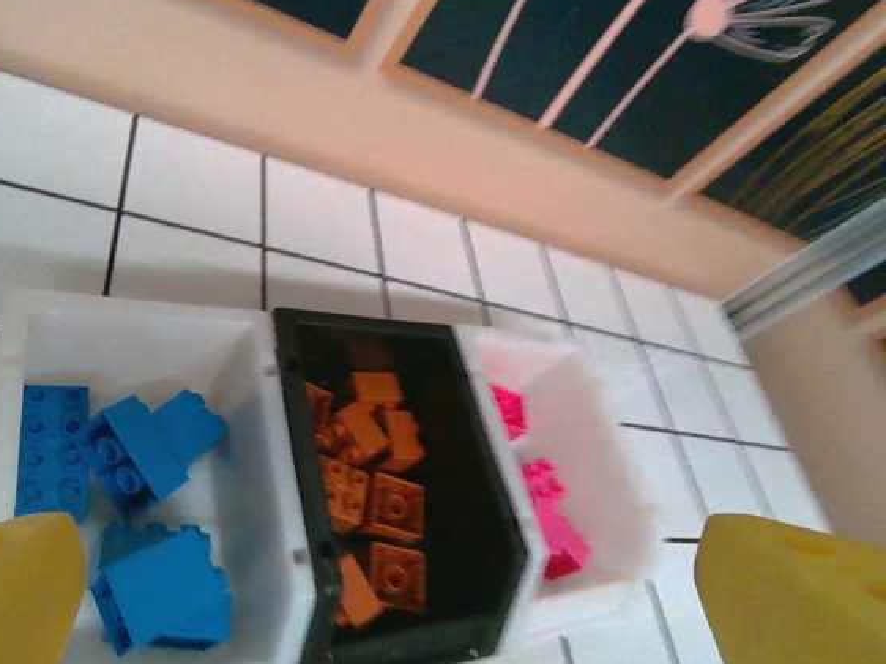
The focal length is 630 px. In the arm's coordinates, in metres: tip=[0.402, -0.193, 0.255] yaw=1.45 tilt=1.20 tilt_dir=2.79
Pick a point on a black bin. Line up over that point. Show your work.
Black bin: at (290, 410)
Going straight down, the gripper lands: below the image
Error right in the image ≈ 0.043 m
Error up in the image ≈ 0.118 m
Image right, in the arm's axes = (cos(yaw), sin(yaw)) = (cos(1.45), sin(1.45)) = (0.121, 0.993)
Image up, in the arm's axes = (-sin(yaw), cos(yaw)) = (-0.993, 0.121)
Move = error right * image right + error up * image up = 0.043 * (0.121, 0.993) + 0.118 * (-0.993, 0.121) = (-0.112, 0.057) m
Target = tip + move = (0.402, -0.193) + (-0.112, 0.057) = (0.290, -0.136) m
Length of the move = sqrt((-0.112)^2 + 0.057^2) = 0.126 m
Lined up before moving (within 0.02 m)? 0.126 >= 0.02, so no
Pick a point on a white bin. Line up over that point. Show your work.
White bin: at (618, 473)
Going straight down, the gripper lands: below the image
Error right in the image ≈ 0.275 m
Error up in the image ≈ 0.143 m
Image right, in the arm's axes = (cos(yaw), sin(yaw)) = (cos(1.45), sin(1.45)) = (0.121, 0.993)
Image up, in the arm's axes = (-sin(yaw), cos(yaw)) = (-0.993, 0.121)
Move = error right * image right + error up * image up = 0.275 * (0.121, 0.993) + 0.143 * (-0.993, 0.121) = (-0.109, 0.290) m
Target = tip + move = (0.402, -0.193) + (-0.109, 0.290) = (0.293, 0.097) m
Length of the move = sqrt((-0.109)^2 + 0.290^2) = 0.310 m
Lined up before moving (within 0.02 m)? 0.310 >= 0.02, so no
